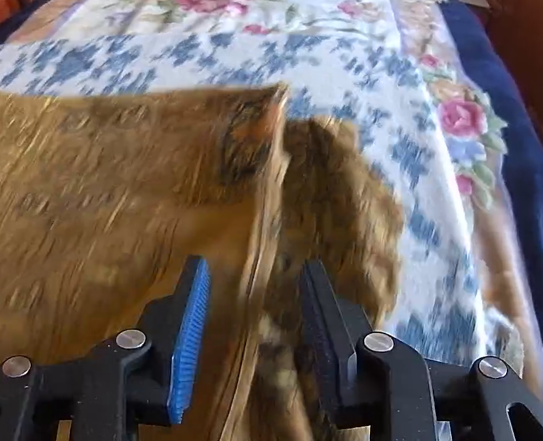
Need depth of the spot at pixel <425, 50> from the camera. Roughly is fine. It's about 32 in away.
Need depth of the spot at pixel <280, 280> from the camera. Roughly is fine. It's about 7 in away.
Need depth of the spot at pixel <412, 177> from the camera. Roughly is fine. It's about 9 in away.
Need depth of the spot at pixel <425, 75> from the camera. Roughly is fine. It's about 30 in away.
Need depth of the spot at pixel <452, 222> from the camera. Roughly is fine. It's about 8 in away.
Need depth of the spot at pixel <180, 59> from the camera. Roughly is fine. It's about 12 in away.
